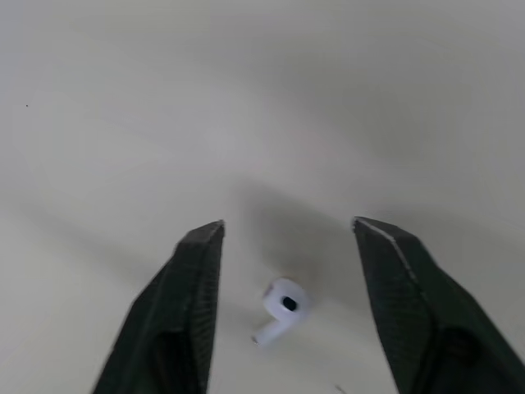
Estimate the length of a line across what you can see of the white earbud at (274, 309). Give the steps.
True span ≈ 1.6 cm
Edge pixels: (264, 294), (288, 329)
Apparent span = √((288 − 264)² + (329 − 294)²) = 42 px
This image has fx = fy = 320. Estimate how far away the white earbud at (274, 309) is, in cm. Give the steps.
Depth = focal length × true span ÷ apparent span = 320 × 1.6 ÷ 42 = 12.2 cm
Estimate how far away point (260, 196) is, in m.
0.124
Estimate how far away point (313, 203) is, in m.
0.123
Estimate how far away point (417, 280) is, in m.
0.066
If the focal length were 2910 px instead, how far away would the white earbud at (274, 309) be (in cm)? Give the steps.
Depth = focal length × true span ÷ apparent span = 2910 × 1.6 ÷ 42 = 110.9 cm
